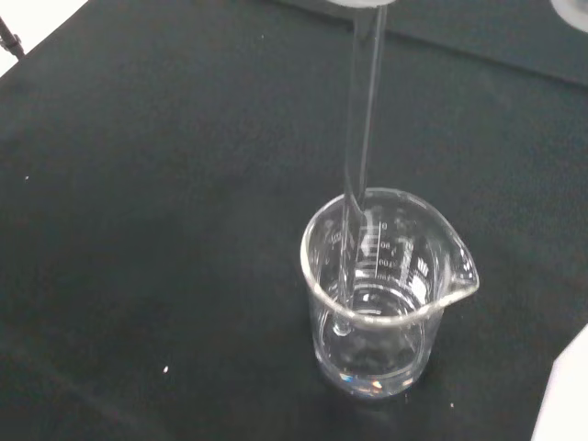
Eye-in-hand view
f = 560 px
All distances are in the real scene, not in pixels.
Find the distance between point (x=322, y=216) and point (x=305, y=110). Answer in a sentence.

The real-world distance between point (x=322, y=216) and point (x=305, y=110) is approximately 7.4 inches.

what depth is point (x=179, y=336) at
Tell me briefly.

Point (x=179, y=336) is at a depth of 12.8 inches.

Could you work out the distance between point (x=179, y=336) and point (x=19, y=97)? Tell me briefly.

The 3D distance between point (x=179, y=336) and point (x=19, y=97) comes to 10.1 inches.

